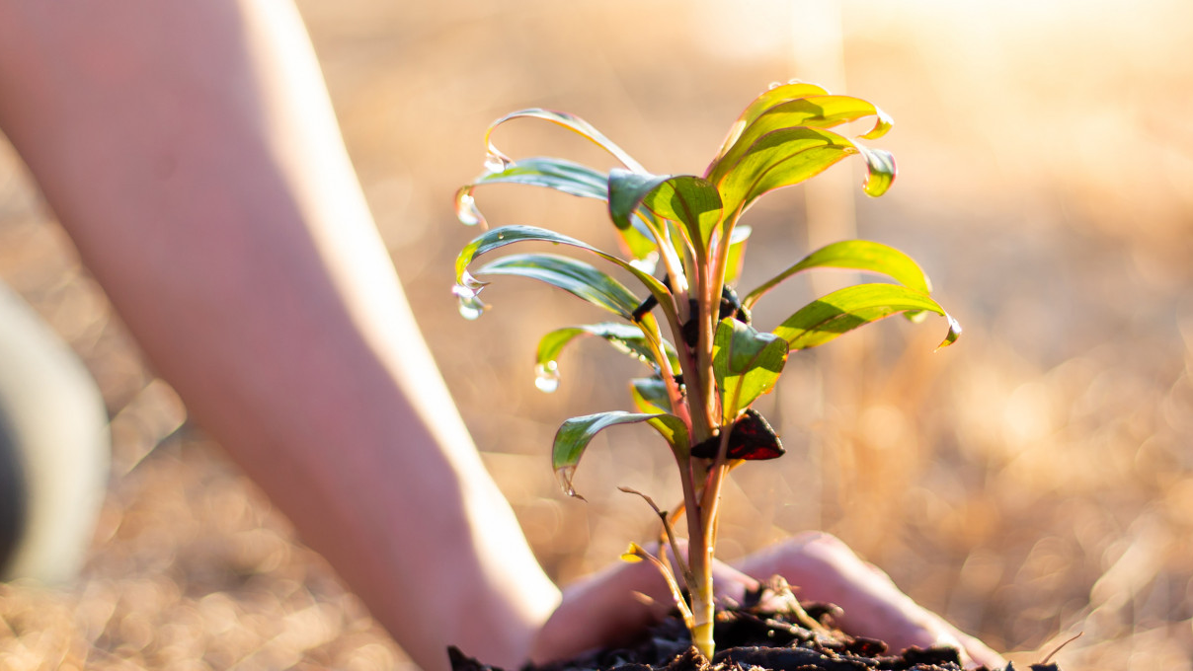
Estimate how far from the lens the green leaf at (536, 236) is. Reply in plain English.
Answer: About 430 mm.
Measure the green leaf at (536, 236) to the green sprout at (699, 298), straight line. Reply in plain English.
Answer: Close to 64 mm.
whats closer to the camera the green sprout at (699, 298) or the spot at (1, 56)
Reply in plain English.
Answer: Looks like the green sprout at (699, 298).
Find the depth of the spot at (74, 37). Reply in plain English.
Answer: About 632 mm.
